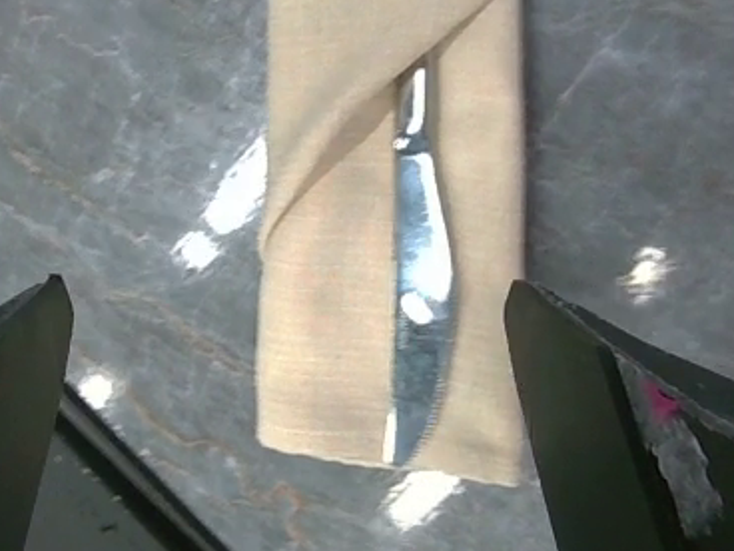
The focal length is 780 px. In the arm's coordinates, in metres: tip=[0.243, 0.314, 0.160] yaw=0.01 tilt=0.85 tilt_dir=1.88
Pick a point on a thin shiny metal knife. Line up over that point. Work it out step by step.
Thin shiny metal knife: pixel (423, 246)
Where the gripper would land: (402, 231)
Offset right in the picture ≈ 0.007 m
Offset up in the picture ≈ -0.005 m
Picture right, in the arm's axes = (cos(yaw), sin(yaw)) = (cos(0.01), sin(0.01)) = (1.000, 0.010)
Picture up, in the arm's axes = (-sin(yaw), cos(yaw)) = (-0.010, 1.000)
Move = offset right · picture right + offset up · picture up = 0.007 · (1.000, 0.010) + (-0.005) · (-0.010, 1.000) = (0.007, -0.005) m
Target = tip + move = (0.243, 0.314) + (0.007, -0.005) = (0.250, 0.309) m
Length of the move = √(0.007² + (-0.005)²) = 0.009 m
Lined up before moving (within 0.02 m)? 0.009 < 0.02, so yes
